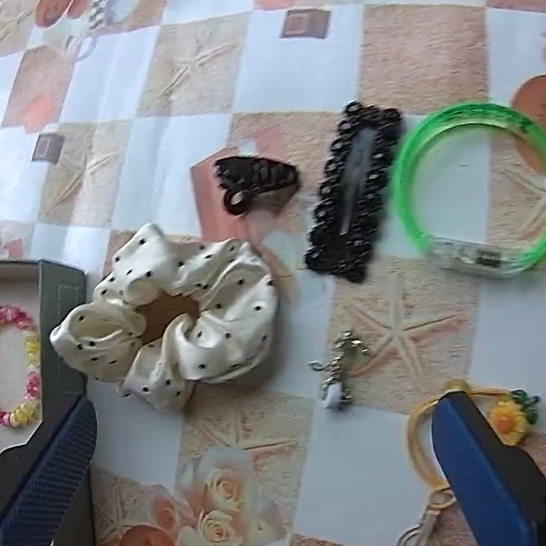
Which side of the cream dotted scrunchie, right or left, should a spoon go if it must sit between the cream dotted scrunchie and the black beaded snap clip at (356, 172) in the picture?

Right

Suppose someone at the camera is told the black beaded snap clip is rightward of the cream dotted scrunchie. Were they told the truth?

Yes

